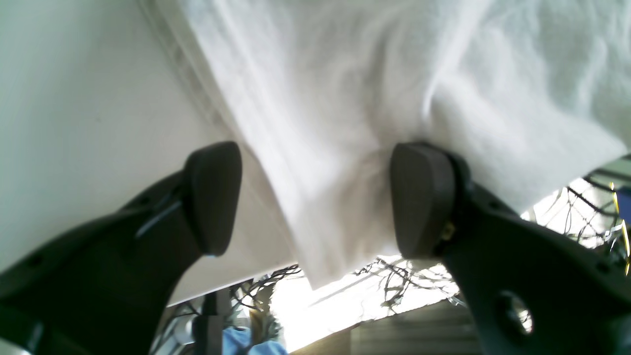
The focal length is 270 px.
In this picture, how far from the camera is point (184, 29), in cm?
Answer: roughly 12.0 cm
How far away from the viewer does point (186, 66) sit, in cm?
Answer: roughly 13.0 cm
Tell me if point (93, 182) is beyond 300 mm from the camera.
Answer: nope
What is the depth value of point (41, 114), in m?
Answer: roughly 0.144 m
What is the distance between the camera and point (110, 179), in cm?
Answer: roughly 14.7 cm
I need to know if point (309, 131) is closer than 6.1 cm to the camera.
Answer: nope
